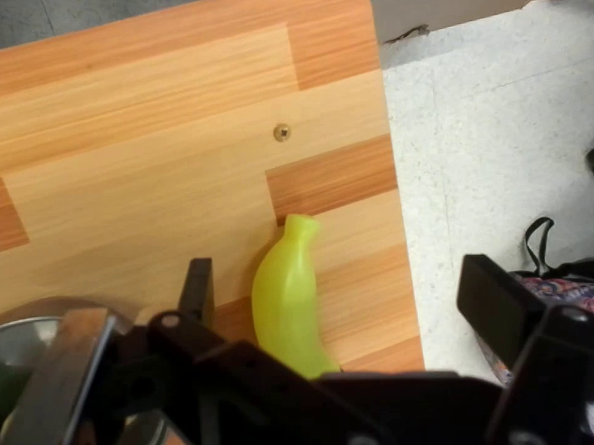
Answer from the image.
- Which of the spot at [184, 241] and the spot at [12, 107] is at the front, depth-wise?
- the spot at [12, 107]
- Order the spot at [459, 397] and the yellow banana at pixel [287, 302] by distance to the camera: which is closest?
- the spot at [459, 397]
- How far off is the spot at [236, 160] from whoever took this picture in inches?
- 8.3 in
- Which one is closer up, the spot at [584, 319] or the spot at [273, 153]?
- the spot at [584, 319]
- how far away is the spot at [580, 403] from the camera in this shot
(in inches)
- 3.1 in
